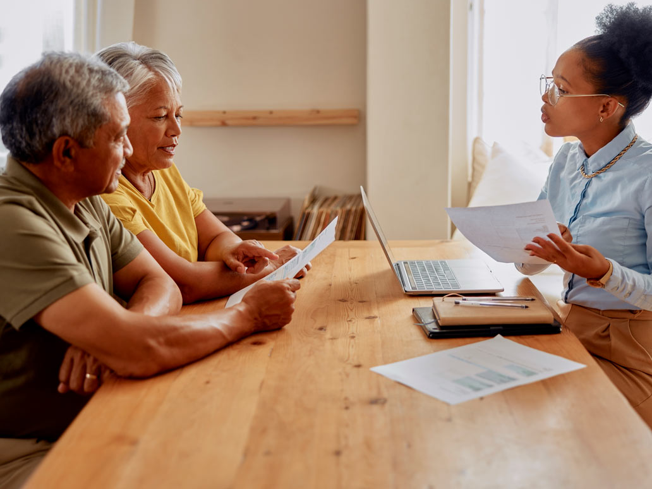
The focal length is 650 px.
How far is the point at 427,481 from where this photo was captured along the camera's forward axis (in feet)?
2.58

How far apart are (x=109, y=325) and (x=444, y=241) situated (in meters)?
1.44

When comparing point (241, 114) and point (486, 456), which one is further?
point (241, 114)

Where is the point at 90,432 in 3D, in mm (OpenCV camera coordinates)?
(-333, 265, 929)

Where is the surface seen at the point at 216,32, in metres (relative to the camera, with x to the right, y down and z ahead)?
(-0.63, -1.22, 3.75)

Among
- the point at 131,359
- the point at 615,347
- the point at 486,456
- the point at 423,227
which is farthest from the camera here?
the point at 423,227

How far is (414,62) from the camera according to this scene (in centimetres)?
332

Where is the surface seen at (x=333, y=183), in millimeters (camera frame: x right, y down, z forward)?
(47, -363, 3889)

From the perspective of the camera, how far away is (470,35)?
368 centimetres

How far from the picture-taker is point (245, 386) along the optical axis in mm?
1066

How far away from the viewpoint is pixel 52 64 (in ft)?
3.74

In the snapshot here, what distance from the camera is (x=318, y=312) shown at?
4.85ft

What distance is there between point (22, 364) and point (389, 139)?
2.50m

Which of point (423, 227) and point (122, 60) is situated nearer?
point (122, 60)

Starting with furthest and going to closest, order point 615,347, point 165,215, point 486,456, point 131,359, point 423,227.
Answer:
1. point 423,227
2. point 165,215
3. point 615,347
4. point 131,359
5. point 486,456

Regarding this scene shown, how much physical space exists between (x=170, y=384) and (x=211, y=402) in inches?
4.2

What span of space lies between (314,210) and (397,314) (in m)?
2.12

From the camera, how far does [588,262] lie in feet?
4.55

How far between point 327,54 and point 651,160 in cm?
250

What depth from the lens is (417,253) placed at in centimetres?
209

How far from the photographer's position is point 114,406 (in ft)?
3.31

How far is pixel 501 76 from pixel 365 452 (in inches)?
129

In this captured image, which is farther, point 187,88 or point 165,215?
point 187,88
